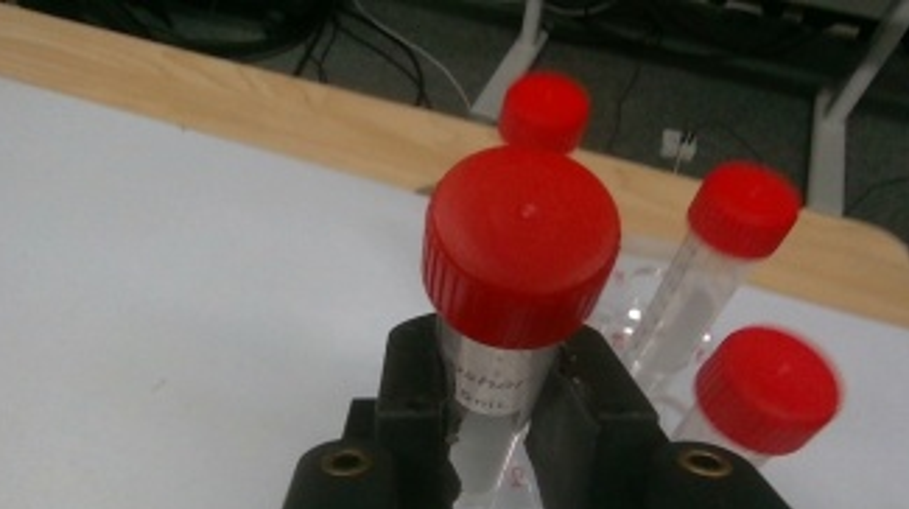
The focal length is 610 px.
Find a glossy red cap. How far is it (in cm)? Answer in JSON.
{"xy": [745, 205], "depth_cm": 12.8}
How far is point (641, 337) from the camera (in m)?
0.169
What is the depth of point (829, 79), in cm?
157.2
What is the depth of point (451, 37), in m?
1.619
